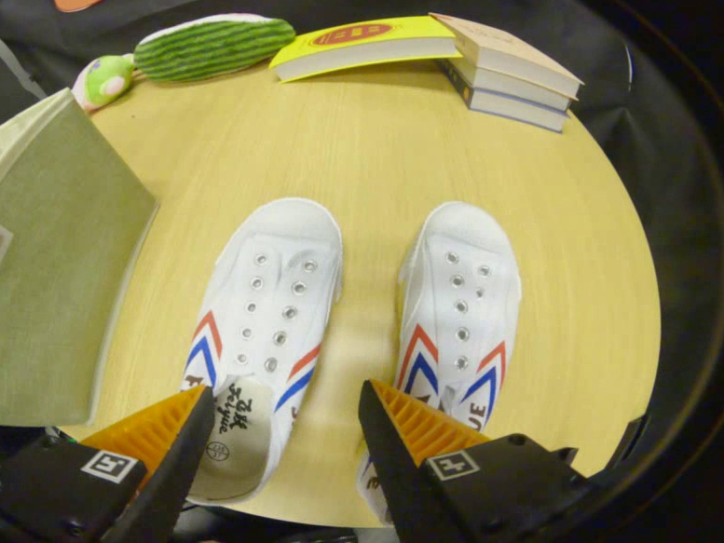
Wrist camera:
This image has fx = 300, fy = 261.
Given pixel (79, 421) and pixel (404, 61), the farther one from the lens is pixel (404, 61).
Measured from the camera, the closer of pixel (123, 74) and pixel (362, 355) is pixel (362, 355).
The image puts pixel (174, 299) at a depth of 212 mm.
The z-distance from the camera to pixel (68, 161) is 119 mm.
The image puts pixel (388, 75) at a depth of 387 mm.
